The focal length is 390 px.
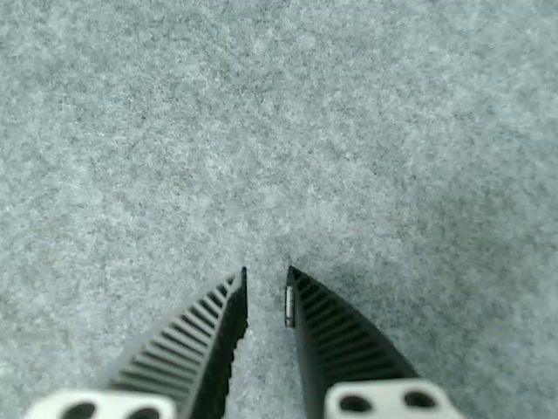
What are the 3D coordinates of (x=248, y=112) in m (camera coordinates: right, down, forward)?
(-0.012, -0.042, 0.170)

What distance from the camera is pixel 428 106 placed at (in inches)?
6.71

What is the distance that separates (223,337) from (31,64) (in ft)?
0.50

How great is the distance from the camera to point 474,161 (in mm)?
167

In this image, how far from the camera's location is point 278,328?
157 mm

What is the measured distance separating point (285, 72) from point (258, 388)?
131 millimetres

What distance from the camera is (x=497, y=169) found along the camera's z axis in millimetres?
167

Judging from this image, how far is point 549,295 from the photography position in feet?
0.53

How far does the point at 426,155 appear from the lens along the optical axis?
0.550ft

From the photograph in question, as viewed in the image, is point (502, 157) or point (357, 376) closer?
point (357, 376)

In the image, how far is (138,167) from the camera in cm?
16.6

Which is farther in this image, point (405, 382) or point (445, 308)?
point (445, 308)

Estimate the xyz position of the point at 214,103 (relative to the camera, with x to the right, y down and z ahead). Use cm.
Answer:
(-2.7, -4.6, 17.0)

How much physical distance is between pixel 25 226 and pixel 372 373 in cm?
14.8

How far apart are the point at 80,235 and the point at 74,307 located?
29 mm

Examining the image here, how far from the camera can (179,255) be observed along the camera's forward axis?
0.16 meters

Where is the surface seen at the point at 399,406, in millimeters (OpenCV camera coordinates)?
(22, 35, 70)

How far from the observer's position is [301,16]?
0.17m

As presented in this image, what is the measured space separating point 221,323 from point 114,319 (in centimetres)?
7.7

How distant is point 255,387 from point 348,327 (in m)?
0.07

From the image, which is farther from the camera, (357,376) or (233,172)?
(233,172)
